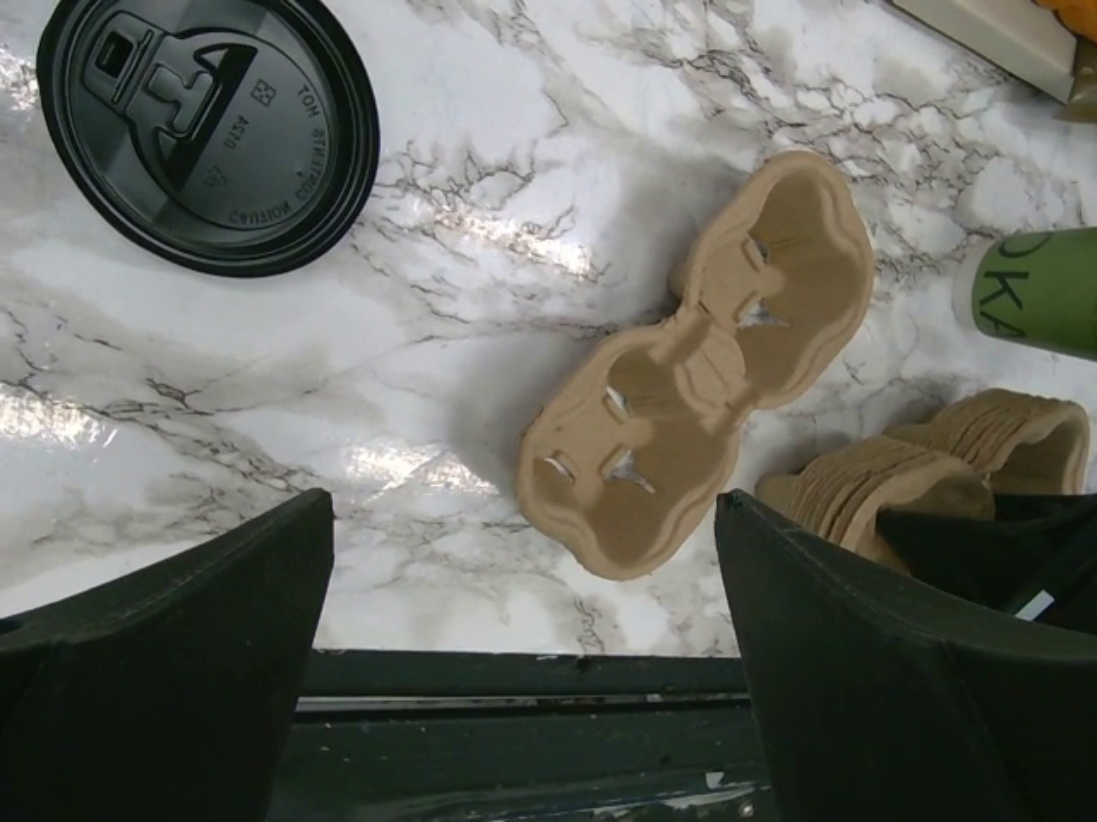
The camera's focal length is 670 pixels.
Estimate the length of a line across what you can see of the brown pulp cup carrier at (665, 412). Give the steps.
True span ≈ 20.8 cm
Opposite edges: (559, 538), (849, 195)
Span in pixels = √((849 - 559)² + (538 - 195)²) = 449 px
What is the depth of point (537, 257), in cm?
29.9
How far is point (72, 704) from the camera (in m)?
0.068
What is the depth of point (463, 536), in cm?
31.5
